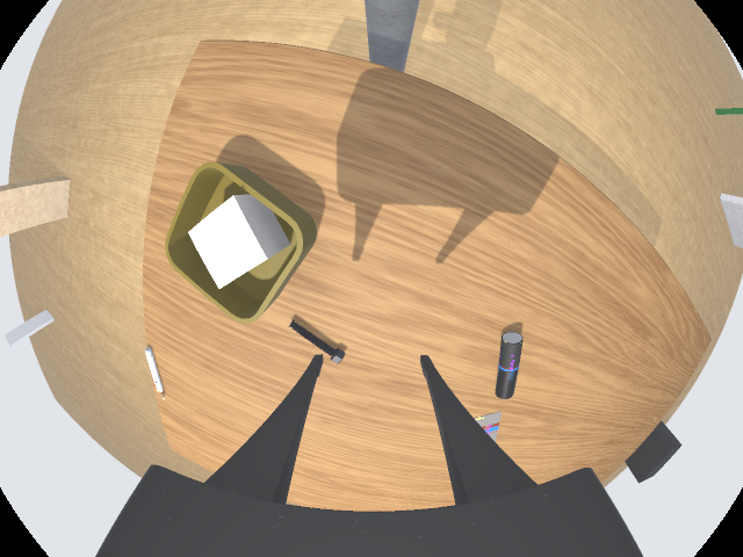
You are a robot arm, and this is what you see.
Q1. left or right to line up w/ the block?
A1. Left

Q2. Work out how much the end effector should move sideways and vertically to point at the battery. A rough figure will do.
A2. Right: 13 cm and down: 5 cm

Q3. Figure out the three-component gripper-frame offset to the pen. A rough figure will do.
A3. Left: 29 cm, down: 10 cm and forward: 8 cm

